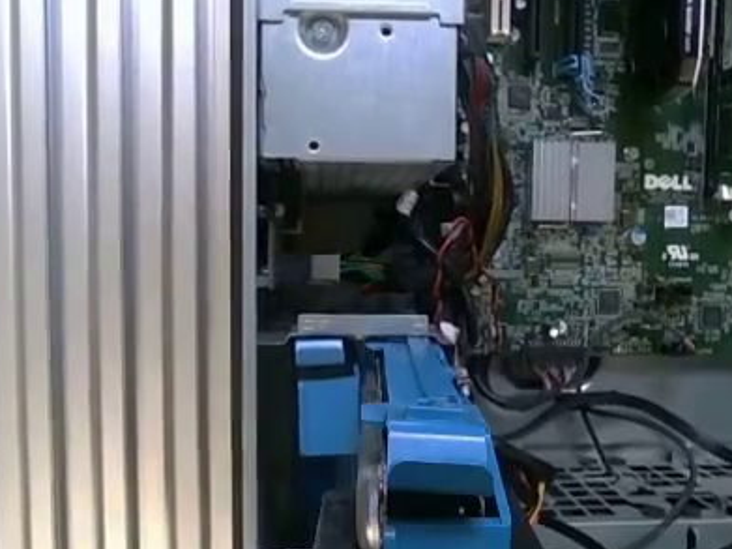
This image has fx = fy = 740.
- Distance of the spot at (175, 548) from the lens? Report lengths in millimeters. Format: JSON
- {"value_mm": 409}
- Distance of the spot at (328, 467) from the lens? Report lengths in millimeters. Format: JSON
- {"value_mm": 262}
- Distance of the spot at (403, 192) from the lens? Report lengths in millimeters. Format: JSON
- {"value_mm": 375}
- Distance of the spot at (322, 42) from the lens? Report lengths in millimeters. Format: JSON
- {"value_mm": 239}
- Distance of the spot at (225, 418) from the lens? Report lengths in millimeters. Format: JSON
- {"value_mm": 408}
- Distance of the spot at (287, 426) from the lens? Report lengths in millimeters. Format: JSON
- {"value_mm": 257}
